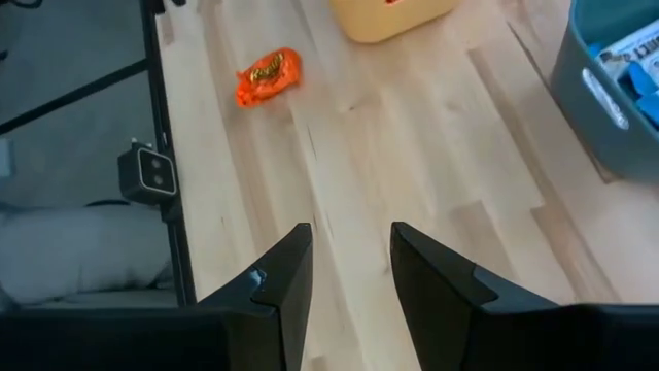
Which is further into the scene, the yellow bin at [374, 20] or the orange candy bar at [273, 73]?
the orange candy bar

